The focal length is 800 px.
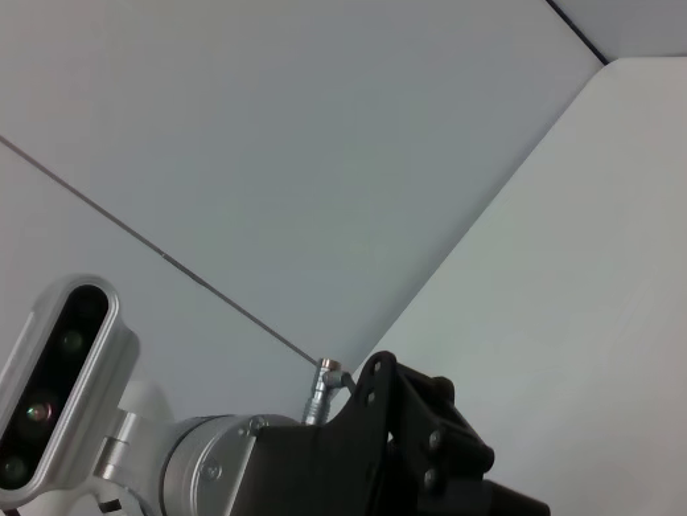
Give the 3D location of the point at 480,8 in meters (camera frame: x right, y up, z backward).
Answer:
(0.124, 0.226, -0.727)

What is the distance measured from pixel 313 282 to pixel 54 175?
0.244 m

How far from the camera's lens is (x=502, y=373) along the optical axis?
601 mm

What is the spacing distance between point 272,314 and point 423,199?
179mm

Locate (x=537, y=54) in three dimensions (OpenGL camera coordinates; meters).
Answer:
(0.182, 0.191, -0.753)

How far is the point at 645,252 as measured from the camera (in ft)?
1.807

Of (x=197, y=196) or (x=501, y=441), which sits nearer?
(x=501, y=441)

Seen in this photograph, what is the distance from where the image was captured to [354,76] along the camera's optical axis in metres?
0.710

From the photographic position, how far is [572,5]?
721mm

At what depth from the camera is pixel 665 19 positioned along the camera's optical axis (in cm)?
63.9

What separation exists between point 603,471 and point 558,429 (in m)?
0.054

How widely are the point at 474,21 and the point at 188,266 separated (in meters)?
0.340

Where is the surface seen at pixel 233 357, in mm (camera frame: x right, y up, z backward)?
(-102, -93, -745)

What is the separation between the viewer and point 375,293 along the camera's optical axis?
0.771 metres

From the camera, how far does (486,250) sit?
2.368 ft

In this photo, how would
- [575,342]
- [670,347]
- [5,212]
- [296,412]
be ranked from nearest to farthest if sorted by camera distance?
[670,347] → [575,342] → [5,212] → [296,412]

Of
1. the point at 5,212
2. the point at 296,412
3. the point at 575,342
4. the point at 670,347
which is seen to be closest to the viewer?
the point at 670,347

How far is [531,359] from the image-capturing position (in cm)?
58.0

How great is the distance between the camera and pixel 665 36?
65.7cm

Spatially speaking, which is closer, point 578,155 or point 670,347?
point 670,347

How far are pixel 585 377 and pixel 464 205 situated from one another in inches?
11.22

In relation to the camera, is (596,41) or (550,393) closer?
(550,393)

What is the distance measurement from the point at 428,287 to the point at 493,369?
0.165 m
